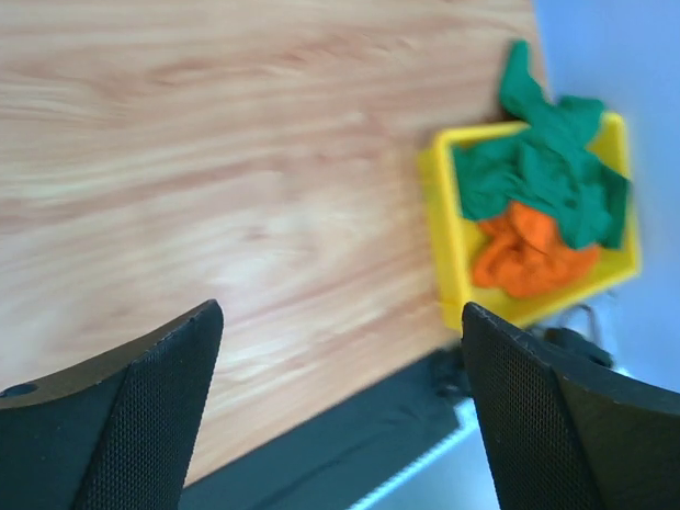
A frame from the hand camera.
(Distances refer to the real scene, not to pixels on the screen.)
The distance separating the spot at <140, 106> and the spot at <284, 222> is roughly 16.5 centimetres.
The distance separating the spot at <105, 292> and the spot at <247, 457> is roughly 20.7 centimetres.
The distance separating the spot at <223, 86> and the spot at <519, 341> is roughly 38.5 centimetres.
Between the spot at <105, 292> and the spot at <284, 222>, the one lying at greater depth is the spot at <284, 222>.
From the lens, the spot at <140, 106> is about 37.2 centimetres away.
